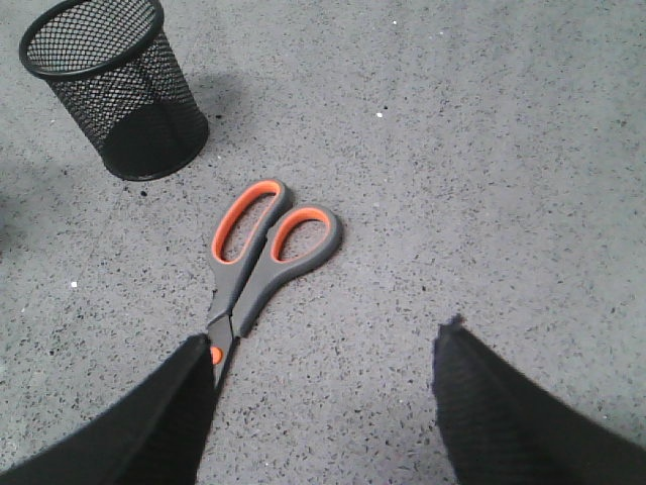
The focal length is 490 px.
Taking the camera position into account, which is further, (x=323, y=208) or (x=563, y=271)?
(x=323, y=208)

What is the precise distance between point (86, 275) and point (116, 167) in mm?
82

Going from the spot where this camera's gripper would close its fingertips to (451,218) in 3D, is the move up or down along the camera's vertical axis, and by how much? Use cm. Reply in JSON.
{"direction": "up", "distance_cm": 4.0}

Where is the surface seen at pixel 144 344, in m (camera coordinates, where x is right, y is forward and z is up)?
(-0.104, 0.283, -0.064)

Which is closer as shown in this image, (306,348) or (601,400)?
(601,400)

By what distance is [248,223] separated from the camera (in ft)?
1.055

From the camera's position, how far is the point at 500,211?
296 mm

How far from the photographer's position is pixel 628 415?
0.224 m

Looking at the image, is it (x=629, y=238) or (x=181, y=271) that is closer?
(x=629, y=238)

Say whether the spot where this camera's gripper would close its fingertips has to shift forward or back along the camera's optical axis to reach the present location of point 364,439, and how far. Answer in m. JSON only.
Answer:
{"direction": "forward", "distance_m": 0.119}

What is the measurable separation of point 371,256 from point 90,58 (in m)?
0.235

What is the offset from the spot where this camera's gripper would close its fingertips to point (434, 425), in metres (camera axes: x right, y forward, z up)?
(0.050, 0.117, -0.059)

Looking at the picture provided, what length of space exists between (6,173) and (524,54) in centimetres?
40.7

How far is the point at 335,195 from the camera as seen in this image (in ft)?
1.062

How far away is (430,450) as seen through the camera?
0.229 meters

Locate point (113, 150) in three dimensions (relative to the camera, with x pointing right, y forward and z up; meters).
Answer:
(-0.145, 0.338, 0.056)

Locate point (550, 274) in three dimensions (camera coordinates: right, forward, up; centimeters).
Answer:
(12.1, 26.8, -2.3)

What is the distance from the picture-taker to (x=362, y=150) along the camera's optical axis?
343 millimetres

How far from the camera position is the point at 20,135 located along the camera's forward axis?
41.2cm

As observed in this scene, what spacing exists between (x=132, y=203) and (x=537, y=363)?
274 mm

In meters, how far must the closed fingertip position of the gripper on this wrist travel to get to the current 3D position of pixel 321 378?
0.145

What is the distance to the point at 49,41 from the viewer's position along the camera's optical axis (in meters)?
0.319

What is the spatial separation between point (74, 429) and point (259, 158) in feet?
0.659

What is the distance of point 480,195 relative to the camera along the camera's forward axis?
305mm

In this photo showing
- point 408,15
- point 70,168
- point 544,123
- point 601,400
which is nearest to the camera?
point 601,400

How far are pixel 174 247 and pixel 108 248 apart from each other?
0.046 m

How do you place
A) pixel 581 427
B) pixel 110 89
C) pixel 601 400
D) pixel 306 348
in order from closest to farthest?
pixel 581 427, pixel 601 400, pixel 306 348, pixel 110 89
